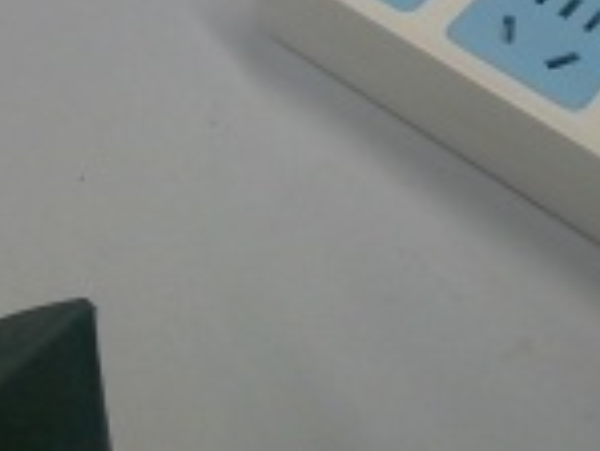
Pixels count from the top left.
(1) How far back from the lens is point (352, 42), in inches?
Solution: Approx. 7.8 in.
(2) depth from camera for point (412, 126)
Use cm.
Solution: Approx. 20.7 cm.
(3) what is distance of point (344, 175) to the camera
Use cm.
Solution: Approx. 20.1 cm.
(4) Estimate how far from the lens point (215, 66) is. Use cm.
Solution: Approx. 22.0 cm.
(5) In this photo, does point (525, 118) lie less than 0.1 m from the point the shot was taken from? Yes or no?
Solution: No.
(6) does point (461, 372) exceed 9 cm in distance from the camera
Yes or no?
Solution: Yes.
